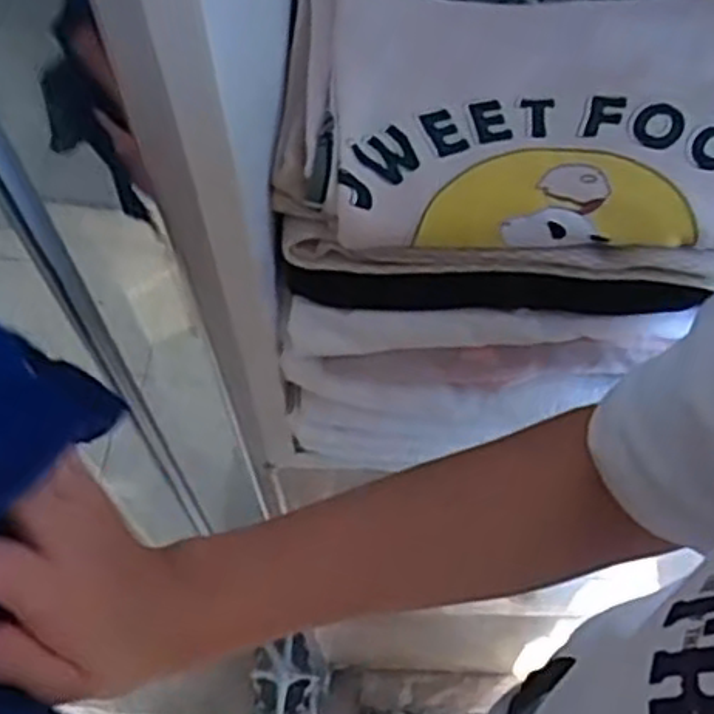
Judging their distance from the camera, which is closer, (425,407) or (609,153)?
(609,153)

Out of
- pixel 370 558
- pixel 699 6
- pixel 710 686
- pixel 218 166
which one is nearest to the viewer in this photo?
pixel 710 686

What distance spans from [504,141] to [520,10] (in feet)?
0.31

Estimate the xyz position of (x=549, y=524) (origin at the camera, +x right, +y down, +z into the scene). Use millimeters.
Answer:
(88, 77, 424)

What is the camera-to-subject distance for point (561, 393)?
54.5cm

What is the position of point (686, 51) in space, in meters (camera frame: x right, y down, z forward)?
(0.179, -0.165, 0.489)

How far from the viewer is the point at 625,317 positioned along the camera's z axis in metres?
0.50

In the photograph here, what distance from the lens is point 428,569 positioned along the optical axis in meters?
0.42

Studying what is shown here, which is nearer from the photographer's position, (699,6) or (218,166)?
(218,166)

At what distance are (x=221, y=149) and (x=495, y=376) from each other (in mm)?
233

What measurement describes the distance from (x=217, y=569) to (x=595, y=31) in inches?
13.32

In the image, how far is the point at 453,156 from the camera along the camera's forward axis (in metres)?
0.46

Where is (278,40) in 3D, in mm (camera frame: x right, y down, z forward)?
(-44, -179, 516)

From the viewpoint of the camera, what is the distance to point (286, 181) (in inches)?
18.44

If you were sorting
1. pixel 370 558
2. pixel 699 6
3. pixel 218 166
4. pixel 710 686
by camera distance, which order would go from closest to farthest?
pixel 710 686 → pixel 218 166 → pixel 370 558 → pixel 699 6

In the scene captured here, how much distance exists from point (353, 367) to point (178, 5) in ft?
0.87

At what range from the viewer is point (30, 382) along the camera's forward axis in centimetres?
29.2

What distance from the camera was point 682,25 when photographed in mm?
493

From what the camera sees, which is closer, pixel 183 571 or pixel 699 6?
pixel 183 571

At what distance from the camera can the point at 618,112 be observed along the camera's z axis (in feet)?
1.50

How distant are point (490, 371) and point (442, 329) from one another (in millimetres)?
43

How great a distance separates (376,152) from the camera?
0.47 metres

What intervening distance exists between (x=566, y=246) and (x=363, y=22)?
17.9 centimetres
